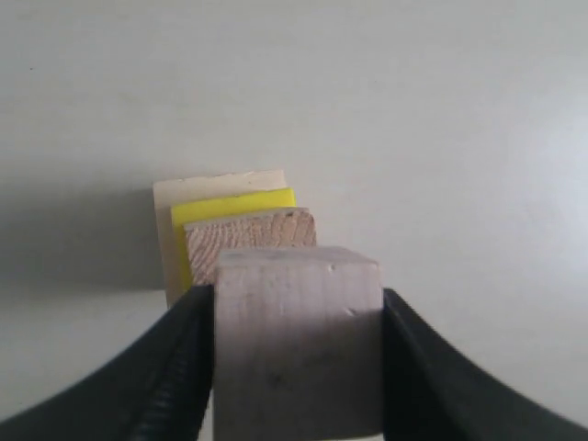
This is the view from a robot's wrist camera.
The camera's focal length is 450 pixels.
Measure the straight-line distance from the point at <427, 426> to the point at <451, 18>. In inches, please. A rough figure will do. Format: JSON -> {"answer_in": 16}
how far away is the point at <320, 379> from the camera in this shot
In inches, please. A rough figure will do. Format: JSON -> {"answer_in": 3}
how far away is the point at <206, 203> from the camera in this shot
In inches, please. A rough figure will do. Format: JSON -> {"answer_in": 8}
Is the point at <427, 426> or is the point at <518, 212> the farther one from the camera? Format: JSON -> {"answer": "point at <518, 212>"}
